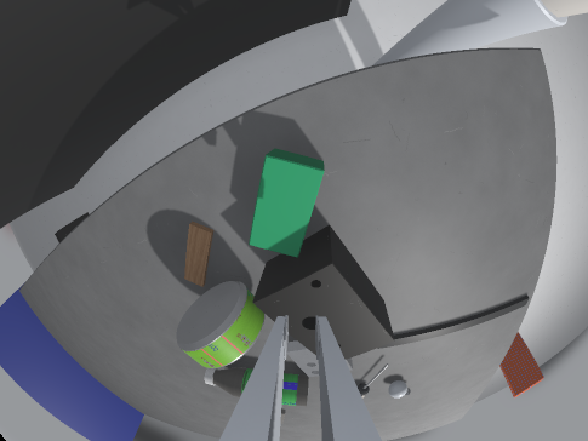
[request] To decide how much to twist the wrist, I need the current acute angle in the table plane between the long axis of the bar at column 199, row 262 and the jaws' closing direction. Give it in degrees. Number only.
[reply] 69
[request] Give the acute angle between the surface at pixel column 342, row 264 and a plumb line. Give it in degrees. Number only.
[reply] 1
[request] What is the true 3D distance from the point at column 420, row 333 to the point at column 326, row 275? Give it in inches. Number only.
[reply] 7.4
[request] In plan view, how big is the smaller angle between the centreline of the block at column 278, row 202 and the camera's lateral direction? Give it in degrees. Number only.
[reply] 76
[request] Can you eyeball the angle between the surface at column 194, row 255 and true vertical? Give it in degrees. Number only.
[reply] 90
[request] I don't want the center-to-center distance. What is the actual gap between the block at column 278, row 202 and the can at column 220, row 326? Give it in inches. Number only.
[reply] 1.9
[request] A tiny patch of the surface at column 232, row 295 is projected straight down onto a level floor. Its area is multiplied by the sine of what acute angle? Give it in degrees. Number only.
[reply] 0
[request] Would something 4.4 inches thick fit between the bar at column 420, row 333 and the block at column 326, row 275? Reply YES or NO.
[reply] NO
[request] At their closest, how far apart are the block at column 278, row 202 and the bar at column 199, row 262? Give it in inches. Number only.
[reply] 1.7
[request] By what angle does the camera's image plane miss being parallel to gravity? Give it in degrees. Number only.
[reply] 64
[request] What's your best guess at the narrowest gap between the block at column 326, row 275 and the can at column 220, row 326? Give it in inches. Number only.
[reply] 0.6
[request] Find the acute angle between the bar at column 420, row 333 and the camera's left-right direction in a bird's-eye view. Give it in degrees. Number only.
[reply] 11
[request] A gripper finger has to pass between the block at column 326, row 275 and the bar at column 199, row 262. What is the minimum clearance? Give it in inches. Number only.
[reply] 2.1
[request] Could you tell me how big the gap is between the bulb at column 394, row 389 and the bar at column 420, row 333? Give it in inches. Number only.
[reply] 4.7
